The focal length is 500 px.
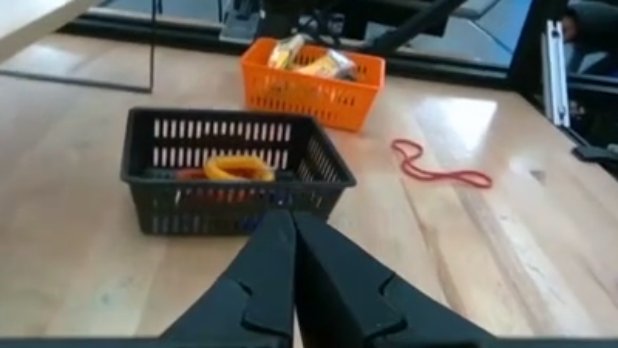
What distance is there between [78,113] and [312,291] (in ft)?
1.530

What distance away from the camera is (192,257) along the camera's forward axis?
0.333 metres

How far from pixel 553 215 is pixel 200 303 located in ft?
1.503

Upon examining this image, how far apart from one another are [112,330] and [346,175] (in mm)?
179

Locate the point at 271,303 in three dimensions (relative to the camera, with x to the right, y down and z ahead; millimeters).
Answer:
(-5, 17, 67)

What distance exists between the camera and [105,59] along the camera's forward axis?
62.3 centimetres

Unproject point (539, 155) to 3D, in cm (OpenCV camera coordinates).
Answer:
(24.7, -2.1, 57.7)

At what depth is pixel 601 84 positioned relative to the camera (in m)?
0.804

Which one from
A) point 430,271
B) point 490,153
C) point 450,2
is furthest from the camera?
point 450,2

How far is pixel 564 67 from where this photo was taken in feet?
2.289

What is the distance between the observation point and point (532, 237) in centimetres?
43.0

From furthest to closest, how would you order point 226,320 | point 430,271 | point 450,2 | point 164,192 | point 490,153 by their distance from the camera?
point 450,2
point 490,153
point 430,271
point 164,192
point 226,320

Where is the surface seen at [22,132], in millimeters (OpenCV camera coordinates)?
(-266, -38, 432)

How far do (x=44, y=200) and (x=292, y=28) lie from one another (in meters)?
0.452

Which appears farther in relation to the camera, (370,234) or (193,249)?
(370,234)

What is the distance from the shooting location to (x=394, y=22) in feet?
3.164

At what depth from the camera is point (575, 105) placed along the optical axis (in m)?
0.782

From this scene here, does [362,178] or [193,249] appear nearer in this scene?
[193,249]

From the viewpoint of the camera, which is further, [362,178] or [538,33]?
[538,33]

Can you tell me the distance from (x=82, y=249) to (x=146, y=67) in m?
0.364

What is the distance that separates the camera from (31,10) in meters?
0.265

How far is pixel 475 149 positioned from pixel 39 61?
0.526 m

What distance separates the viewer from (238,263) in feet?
0.261
